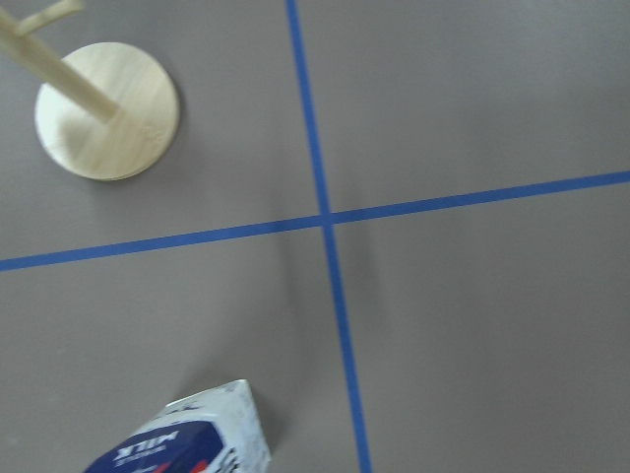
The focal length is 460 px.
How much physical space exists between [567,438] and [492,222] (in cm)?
19.3

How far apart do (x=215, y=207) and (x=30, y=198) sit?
6.76 inches

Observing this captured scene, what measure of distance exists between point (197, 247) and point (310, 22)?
0.763 ft

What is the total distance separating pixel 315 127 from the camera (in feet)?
1.36

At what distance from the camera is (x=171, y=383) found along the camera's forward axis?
0.40 m

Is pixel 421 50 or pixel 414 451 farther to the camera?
pixel 421 50

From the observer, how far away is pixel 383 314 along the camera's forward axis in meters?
0.40

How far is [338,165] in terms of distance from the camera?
0.41 meters

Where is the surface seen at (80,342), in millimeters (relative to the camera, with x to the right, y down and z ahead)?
(-209, 92, 406)

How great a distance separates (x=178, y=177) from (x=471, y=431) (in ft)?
1.11

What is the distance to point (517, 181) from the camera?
0.41 metres

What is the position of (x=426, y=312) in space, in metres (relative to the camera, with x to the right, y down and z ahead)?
(0.097, 0.064, 0.399)

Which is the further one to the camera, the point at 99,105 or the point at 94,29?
the point at 94,29

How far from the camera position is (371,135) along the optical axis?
1.357 feet

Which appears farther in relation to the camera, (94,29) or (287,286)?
(94,29)

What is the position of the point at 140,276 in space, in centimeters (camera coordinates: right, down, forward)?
(-15.7, 3.3, 41.0)

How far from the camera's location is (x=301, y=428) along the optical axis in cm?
39.4

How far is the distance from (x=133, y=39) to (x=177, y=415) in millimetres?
337

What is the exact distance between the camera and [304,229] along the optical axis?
408 millimetres

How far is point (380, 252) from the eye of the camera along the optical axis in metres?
0.41

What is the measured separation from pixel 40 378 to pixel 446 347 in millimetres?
358
